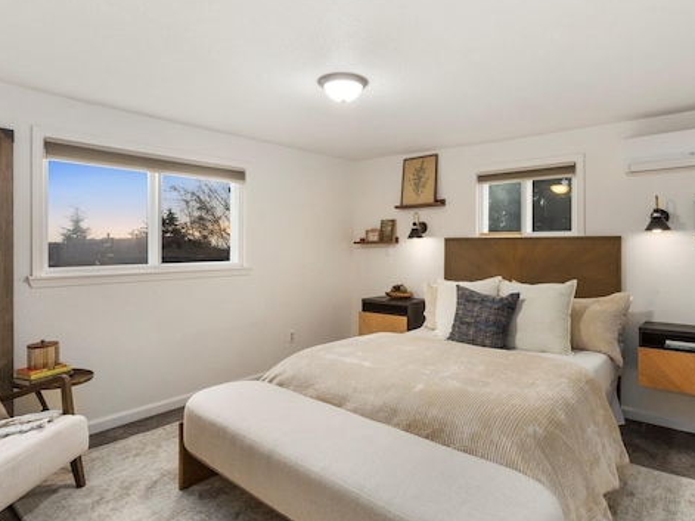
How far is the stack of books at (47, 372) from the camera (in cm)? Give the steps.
Endpoints: (14, 377), (71, 367)
Real size ≈ 35.8 cm
Apparent size = sqrt((71 - 14)^2 + (377 - 367)^2) = 58 px
Focal length ≈ 440 px
Distance = focal length * real size / apparent size = 440 * 35.8 / 58 = 271.6 cm
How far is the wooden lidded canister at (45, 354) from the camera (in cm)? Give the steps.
Endpoints: (26, 354), (59, 354)
Real size ≈ 21.0 cm
Apparent size = 59 - 26 = 33 px
Distance = focal length * real size / apparent size = 440 * 21.0 / 33 = 280.0 cm
